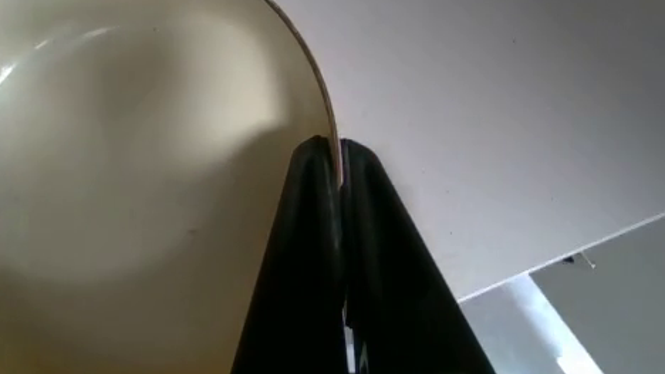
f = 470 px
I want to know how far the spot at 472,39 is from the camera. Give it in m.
0.143
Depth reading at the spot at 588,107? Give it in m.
0.138
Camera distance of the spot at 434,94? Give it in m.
0.142
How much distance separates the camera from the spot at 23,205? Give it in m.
0.152
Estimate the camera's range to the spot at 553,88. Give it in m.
0.139
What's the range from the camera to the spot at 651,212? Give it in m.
0.134
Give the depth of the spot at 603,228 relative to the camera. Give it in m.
0.134
